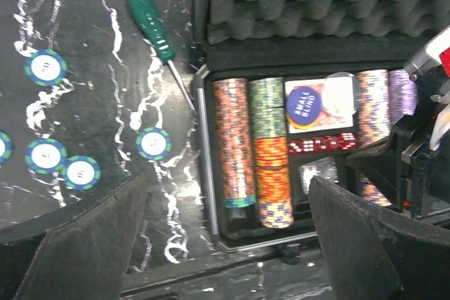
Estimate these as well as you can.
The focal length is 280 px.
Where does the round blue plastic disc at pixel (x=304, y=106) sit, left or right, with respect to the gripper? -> I'd say right.
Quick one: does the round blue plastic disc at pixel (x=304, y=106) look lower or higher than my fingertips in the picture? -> The round blue plastic disc at pixel (x=304, y=106) is higher in the picture.
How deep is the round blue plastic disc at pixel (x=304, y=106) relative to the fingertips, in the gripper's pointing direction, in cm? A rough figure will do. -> It's 18 centimetres.
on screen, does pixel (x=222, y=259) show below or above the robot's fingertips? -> Pixel (x=222, y=259) appears below the robot's fingertips in the image.
